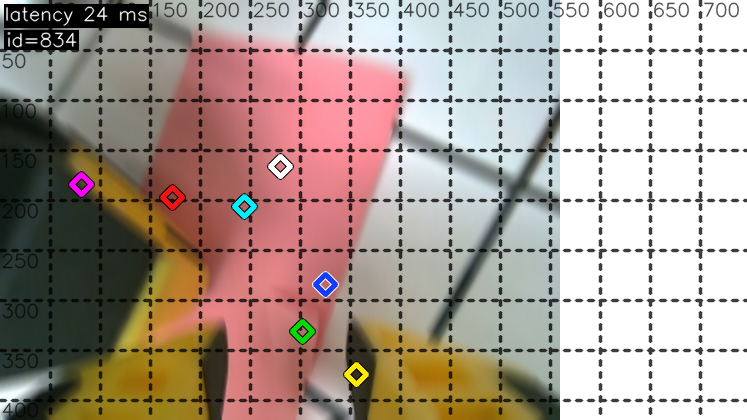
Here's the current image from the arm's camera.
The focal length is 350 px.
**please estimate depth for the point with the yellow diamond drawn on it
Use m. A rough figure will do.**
0.09 meters

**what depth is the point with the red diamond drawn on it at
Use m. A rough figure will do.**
0.15 meters

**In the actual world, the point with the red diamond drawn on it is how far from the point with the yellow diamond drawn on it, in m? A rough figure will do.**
0.10 meters

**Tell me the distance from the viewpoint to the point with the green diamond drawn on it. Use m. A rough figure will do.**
0.13 meters

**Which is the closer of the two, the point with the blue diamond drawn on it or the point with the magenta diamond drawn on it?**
the point with the magenta diamond drawn on it

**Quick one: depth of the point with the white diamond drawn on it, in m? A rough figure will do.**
0.14 meters

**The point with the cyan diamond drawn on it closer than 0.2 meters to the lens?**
yes

